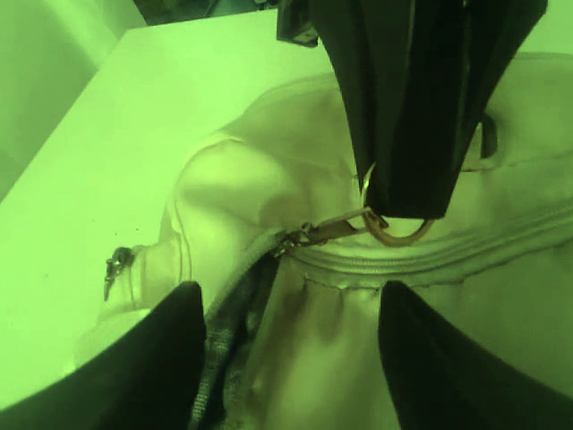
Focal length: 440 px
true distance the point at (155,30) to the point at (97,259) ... 44.2 centimetres
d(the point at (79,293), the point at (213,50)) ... 37.3 centimetres
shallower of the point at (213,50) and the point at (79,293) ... The point at (79,293)
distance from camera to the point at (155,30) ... 72.1 centimetres
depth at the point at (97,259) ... 42.8 centimetres
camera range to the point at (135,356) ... 8.0 centimetres
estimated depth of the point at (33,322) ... 40.2 centimetres
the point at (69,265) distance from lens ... 43.5 centimetres
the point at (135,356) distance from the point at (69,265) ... 40.1 centimetres
